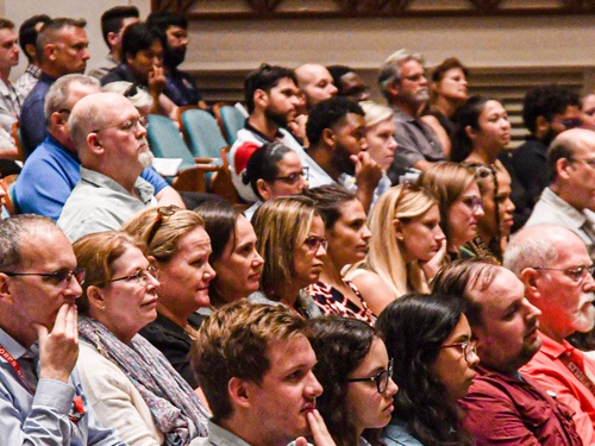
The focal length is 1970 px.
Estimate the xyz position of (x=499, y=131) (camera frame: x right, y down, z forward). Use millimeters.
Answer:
(928, -421, 9031)

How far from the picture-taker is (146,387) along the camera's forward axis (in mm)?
4178

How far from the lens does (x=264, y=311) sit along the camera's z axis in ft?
12.1

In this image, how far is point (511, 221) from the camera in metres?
7.88

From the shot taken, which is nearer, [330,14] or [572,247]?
[572,247]

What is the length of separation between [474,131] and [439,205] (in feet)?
6.66

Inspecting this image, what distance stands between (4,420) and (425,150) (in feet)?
19.0

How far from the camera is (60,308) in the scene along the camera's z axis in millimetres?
3860

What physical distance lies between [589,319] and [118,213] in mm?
1389

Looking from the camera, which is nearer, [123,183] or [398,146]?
[123,183]

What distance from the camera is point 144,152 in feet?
20.0

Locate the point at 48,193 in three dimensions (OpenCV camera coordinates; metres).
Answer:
(-0.74, -0.09, 5.85)

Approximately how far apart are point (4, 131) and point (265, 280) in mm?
3514

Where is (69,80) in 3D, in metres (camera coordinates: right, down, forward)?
(-0.73, -0.46, 6.29)

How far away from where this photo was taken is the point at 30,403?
379 centimetres

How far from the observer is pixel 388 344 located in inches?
180

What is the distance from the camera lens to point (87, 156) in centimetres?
566

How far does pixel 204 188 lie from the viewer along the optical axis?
7892 millimetres

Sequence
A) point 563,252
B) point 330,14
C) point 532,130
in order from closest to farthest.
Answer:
point 563,252 < point 532,130 < point 330,14

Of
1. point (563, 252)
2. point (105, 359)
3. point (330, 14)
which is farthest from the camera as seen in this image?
point (330, 14)

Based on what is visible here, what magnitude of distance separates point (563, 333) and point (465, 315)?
2.24 feet

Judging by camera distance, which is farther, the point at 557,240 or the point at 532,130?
the point at 532,130

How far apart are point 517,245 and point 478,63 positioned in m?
6.17
